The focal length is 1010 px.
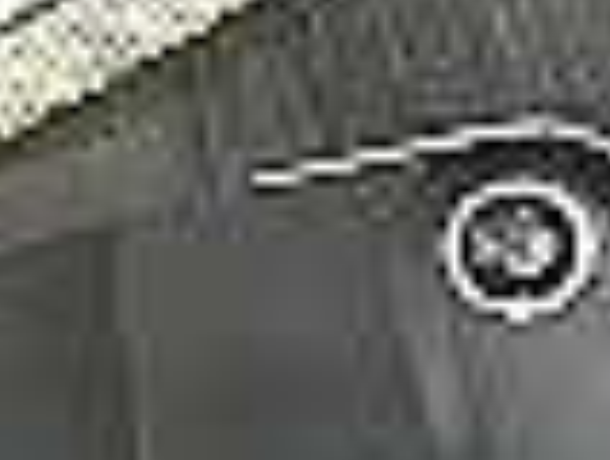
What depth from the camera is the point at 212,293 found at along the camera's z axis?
0.460 meters

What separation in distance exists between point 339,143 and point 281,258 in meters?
0.282

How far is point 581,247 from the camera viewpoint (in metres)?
0.427

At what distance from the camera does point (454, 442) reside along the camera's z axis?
425 mm

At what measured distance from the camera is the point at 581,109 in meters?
0.696

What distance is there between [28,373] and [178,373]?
0.080 metres

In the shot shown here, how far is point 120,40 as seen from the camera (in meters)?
0.692

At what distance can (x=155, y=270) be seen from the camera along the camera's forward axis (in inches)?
18.48

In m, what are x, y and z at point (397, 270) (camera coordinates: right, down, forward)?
(0.037, 0.017, 0.441)

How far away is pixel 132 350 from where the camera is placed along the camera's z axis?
0.466m

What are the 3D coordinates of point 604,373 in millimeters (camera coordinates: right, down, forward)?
(112, 56, 419)

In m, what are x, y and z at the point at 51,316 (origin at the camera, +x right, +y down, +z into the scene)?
(-0.124, 0.043, 0.481)

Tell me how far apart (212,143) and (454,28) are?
0.598 feet

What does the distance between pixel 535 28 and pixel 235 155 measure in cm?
21.4

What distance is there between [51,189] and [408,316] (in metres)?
0.409

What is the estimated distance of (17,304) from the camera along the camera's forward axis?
19.20 inches

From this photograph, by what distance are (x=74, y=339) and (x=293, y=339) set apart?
10.8 centimetres

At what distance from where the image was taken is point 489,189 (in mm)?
438
